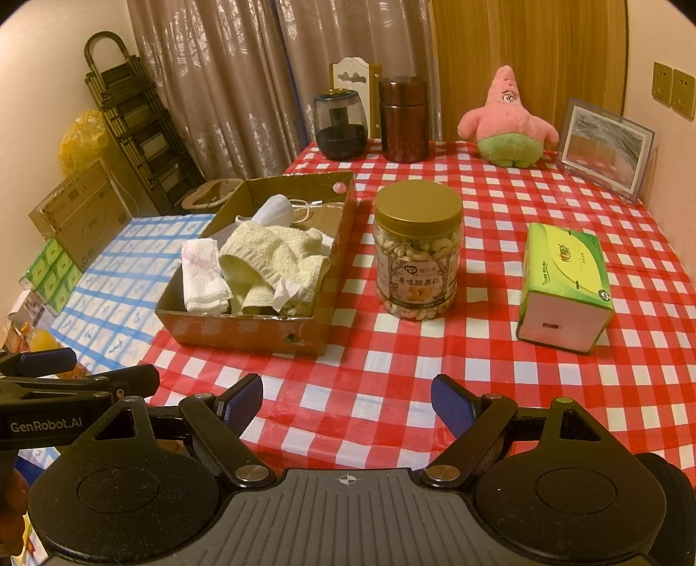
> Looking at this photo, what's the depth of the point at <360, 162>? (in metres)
0.72 metres
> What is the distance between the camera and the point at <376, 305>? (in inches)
16 inches
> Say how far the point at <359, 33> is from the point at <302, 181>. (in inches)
50 inches
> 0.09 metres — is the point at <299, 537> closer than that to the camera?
yes
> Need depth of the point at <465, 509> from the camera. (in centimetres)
5 centimetres
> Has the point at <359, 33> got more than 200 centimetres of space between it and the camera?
no
